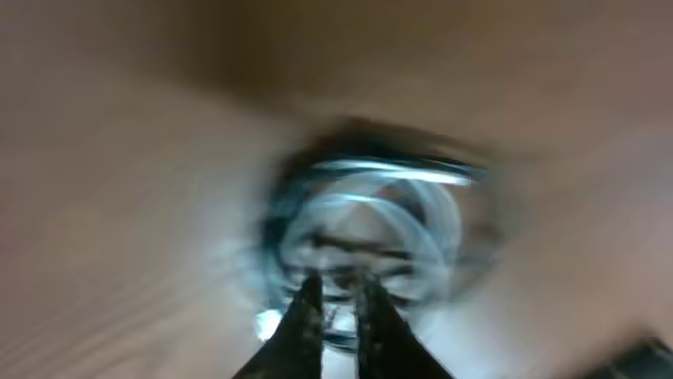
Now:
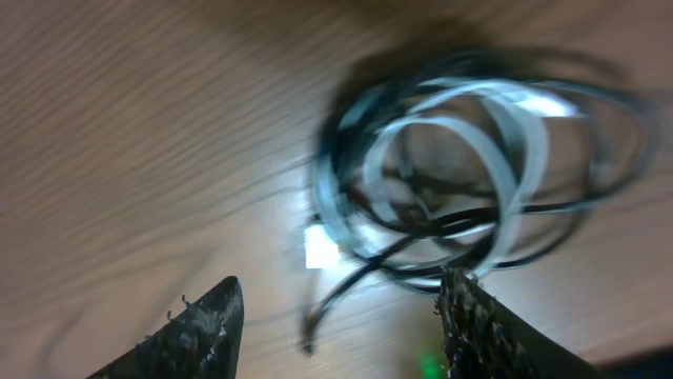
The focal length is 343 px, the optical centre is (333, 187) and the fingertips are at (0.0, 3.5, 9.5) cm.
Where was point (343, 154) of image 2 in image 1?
[283, 238]
